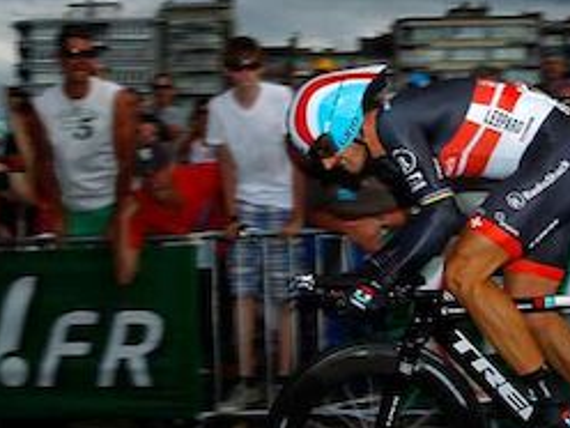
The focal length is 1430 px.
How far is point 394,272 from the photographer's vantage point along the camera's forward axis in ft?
15.3

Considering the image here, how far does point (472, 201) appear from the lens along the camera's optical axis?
751 centimetres

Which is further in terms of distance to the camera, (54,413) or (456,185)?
(54,413)

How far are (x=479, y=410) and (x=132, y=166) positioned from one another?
3362 millimetres

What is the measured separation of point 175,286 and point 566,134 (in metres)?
2.76

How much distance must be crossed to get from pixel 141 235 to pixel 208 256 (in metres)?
0.36

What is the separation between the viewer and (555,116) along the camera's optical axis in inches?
199

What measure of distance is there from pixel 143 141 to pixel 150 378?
284cm

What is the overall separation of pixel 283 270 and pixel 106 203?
4.02 ft

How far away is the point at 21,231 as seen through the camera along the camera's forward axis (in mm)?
8393

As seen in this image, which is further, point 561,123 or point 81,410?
point 81,410

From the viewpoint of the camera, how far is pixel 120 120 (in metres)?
7.84

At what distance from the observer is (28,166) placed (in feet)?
27.1

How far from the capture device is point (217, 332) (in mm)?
7264

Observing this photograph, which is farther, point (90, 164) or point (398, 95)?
point (90, 164)

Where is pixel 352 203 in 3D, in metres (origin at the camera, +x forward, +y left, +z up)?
(7.61, -0.36, 0.05)

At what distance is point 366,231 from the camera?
23.7 feet

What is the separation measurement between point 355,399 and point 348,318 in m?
0.29

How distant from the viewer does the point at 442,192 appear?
4.71 metres

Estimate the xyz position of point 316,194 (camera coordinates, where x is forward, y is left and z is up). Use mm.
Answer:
(7963, -172, 109)

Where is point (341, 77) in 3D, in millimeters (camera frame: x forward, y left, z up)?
(4921, -193, 470)
